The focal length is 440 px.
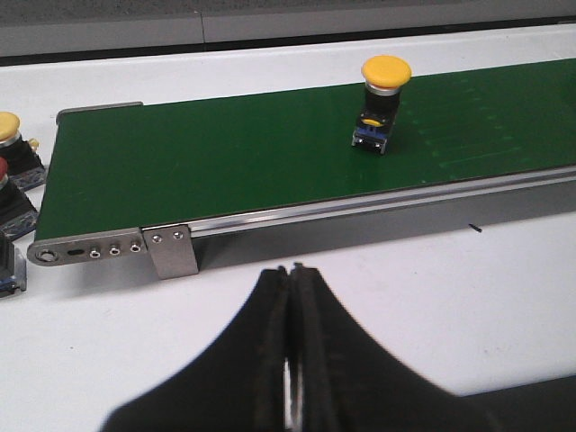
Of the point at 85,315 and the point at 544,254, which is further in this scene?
the point at 544,254

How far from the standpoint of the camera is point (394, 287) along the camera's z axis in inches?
14.98

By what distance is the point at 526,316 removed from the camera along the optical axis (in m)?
0.366

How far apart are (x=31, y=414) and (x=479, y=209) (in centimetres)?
41.5

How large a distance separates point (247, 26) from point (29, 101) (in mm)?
291

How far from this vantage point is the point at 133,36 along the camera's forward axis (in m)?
0.589

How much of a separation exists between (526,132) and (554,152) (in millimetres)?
30

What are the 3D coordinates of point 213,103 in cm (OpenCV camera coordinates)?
(-7.3, -9.1, 43.2)

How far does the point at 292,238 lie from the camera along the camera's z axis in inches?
16.25

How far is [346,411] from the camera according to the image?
0.200 ft

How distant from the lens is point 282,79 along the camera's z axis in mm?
578

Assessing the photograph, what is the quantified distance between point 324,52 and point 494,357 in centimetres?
44.4

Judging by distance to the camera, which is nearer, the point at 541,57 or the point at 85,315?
the point at 85,315

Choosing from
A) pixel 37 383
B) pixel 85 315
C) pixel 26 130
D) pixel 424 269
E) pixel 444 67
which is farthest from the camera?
pixel 444 67

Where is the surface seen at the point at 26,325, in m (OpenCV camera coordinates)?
(-0.207, 0.102, 0.352)

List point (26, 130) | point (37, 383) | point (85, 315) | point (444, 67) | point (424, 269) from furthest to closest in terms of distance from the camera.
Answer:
1. point (444, 67)
2. point (26, 130)
3. point (424, 269)
4. point (85, 315)
5. point (37, 383)

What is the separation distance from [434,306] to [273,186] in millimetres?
167

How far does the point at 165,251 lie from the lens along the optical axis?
0.351 meters

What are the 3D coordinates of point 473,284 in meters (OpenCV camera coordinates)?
(0.160, 0.077, 0.383)

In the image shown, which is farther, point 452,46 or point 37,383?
point 452,46

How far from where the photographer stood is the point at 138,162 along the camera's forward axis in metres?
0.376

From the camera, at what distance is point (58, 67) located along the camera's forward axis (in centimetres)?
58.1

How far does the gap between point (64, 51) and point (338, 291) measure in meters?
0.484
